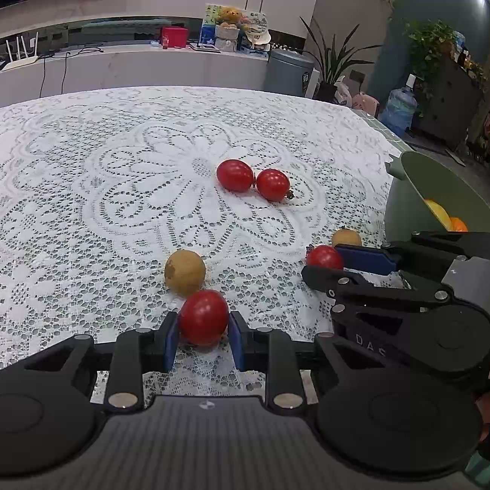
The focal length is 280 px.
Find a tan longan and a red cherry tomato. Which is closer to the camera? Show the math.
Tan longan: at (185, 272), depth ≈ 17.2 cm
Red cherry tomato: at (203, 317), depth ≈ 14.0 cm
Depths: 14.0 < 17.2
Closer to the camera: red cherry tomato
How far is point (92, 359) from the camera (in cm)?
8.8
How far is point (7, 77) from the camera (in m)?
0.96
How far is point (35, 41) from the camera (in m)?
1.01
